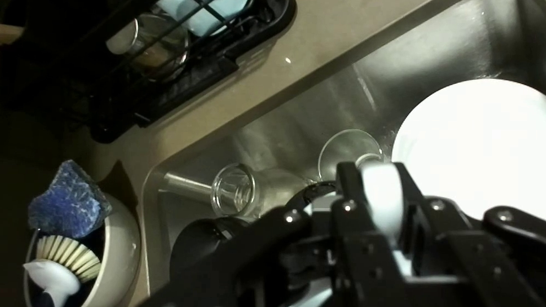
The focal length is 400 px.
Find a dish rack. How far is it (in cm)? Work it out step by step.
Pixel: (71, 83)
Edge pixels: (4, 48), (254, 48)
Size in pixels = 254 − 4 = 250 px
Actual size ≈ 24.8 cm
Distance from the camera = focal length × actual size / size in pixels = 400 × 24.8 / 250 = 39.7 cm
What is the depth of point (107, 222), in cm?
37.1
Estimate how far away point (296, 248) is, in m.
0.117
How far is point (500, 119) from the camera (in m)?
0.376
